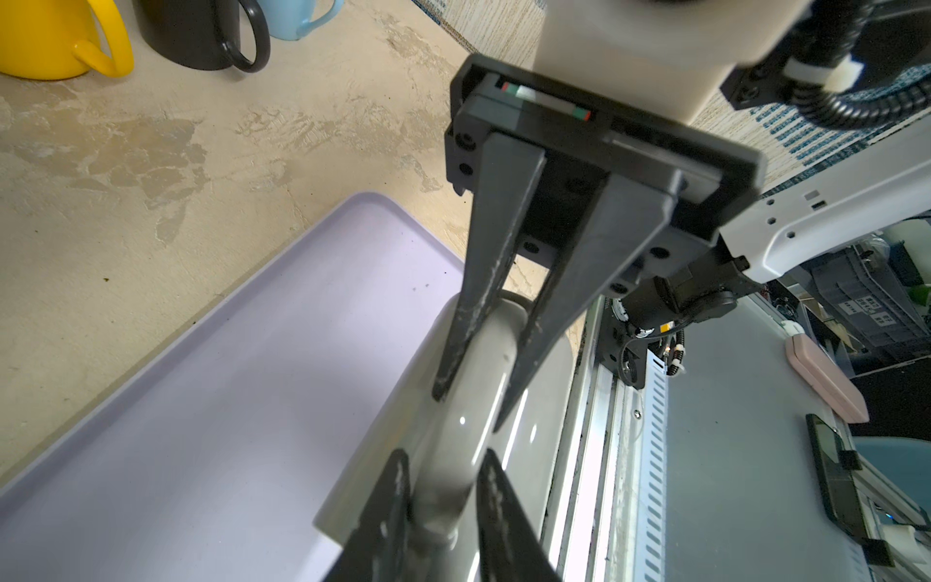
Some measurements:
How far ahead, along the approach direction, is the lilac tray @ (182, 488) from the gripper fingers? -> 2.1 inches
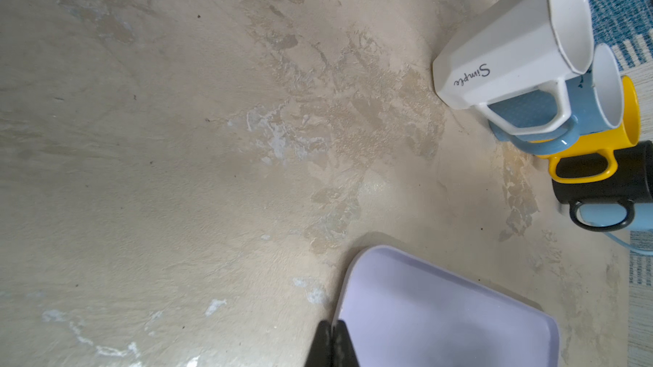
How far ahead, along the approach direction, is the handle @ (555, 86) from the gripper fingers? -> 5.9 inches
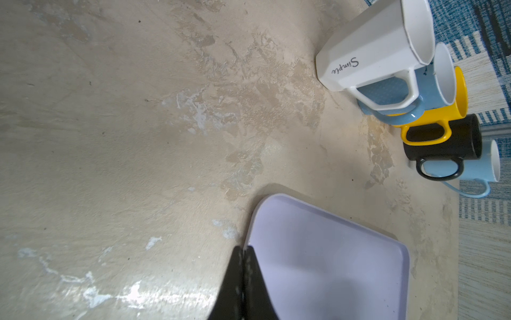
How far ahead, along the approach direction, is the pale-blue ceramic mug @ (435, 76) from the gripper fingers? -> 7.0 inches
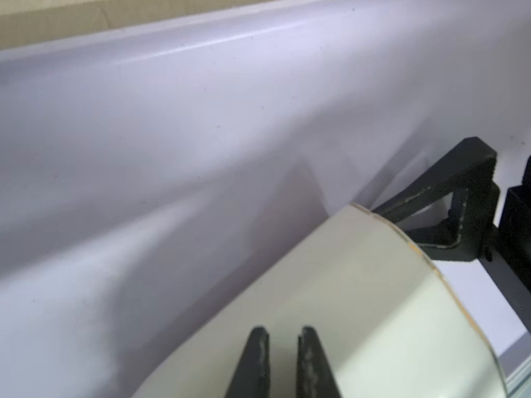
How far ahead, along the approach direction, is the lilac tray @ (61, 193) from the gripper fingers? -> 1.4 inches
